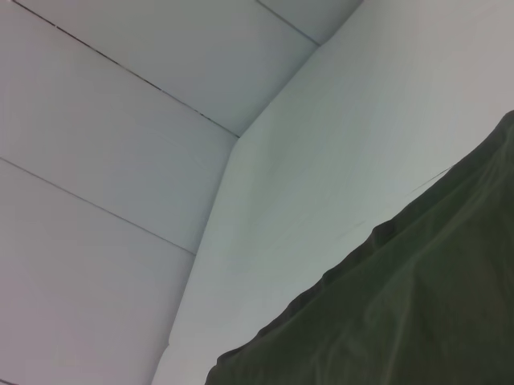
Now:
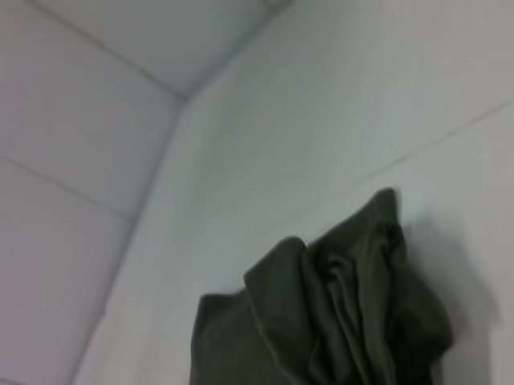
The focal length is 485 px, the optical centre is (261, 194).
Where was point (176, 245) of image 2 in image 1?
[234, 276]
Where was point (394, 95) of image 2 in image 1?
[431, 116]
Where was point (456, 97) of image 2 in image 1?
[488, 112]
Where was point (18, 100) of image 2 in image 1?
[91, 152]
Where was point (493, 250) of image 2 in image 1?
out of view
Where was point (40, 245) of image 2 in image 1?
[110, 282]
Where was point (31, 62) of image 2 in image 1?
[102, 118]
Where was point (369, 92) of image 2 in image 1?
[408, 117]
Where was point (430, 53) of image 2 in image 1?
[462, 76]
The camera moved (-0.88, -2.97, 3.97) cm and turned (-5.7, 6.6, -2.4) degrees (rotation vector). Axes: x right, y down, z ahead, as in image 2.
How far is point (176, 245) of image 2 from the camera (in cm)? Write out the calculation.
In image 1: (234, 276)
Lens distortion: small
With the camera's turn undone = (234, 276) rotated by (5.7, -6.6, 2.4) degrees = (176, 225)
Disparity in y = 225 − 245 = -20 px
Pixels from centre = 225 − 194 = 31 px
Depth = (focal length × move down − pixels from centre × move ahead) / disparity = (485 × (-2.97) − 31 × 3.97) / (-20) = (-1440.45 − 123.07) / (-20) = -1563.52 / (-20) = 78.2 cm
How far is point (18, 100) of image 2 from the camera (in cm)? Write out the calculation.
In image 1: (91, 152)
Lens distortion: small
With the camera's turn undone = (91, 152) rotated by (5.7, -6.6, 2.4) degrees = (25, 91)
Disparity in y = 91 − 100 = -9 px, too small to triangulate
Depth ≈ 99.7 cm
